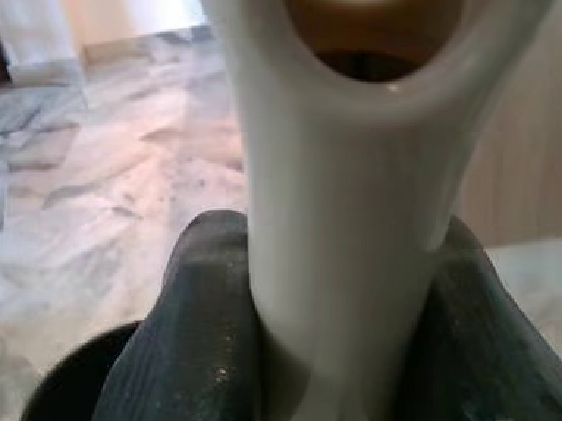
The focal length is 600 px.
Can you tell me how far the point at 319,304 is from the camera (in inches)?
2.52

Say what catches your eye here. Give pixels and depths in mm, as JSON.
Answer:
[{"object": "glossy cream brush handle", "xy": [352, 144], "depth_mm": 62}]

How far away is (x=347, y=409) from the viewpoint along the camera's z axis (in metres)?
0.077

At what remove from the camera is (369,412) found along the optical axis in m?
0.077

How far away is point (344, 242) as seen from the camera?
59 millimetres

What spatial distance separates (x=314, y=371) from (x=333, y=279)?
0.015 m

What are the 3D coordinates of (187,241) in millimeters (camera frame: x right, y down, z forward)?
(-14, 4, 89)

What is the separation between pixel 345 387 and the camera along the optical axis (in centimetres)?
7.4

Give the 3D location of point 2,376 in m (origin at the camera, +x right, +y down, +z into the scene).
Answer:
(-0.548, 0.325, 1.174)

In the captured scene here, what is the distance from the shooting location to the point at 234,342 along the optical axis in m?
0.063

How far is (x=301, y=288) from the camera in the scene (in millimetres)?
64

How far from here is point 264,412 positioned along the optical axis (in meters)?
0.073
